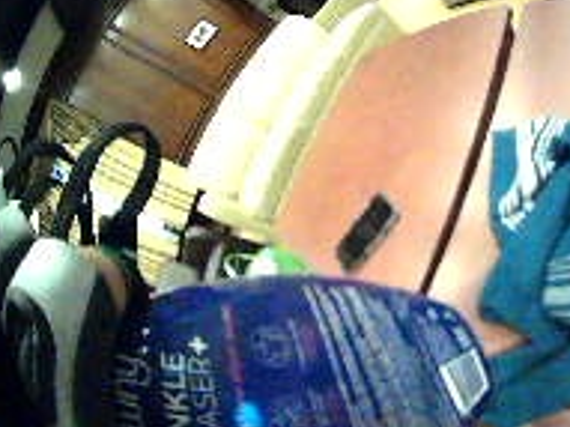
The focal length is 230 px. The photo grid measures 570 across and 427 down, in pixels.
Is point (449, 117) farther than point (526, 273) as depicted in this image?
Yes

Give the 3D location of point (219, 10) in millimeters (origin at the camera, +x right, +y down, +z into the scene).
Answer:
(-932, -2258, 1999)

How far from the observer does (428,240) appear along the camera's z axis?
28.6 cm

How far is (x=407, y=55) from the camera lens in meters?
0.46

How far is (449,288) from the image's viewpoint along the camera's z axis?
0.778 ft

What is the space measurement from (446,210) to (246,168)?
1.17 m

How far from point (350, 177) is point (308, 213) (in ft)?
0.54

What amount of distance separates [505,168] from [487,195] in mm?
46

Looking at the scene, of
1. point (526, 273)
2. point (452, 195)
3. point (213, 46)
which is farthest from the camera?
point (213, 46)

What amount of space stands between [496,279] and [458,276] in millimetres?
67

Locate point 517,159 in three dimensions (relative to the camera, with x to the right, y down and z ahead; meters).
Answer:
(0.264, -0.061, 0.165)

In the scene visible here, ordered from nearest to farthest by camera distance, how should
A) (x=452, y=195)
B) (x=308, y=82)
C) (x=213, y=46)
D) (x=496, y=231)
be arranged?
(x=496, y=231)
(x=452, y=195)
(x=308, y=82)
(x=213, y=46)

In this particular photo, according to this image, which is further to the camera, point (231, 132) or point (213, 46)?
point (213, 46)

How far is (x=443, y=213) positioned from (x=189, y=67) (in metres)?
2.83

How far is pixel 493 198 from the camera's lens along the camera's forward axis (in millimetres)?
191

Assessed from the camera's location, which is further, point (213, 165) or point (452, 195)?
point (213, 165)

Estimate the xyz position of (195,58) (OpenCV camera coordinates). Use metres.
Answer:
(-1.101, -1.661, 2.158)

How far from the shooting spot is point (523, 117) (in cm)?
18.0

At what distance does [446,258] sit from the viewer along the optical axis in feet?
0.83

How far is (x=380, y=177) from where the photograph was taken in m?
0.42

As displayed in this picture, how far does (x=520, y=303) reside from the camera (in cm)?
13.2

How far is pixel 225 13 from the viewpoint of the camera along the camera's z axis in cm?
202.2

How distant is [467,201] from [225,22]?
297.6 cm
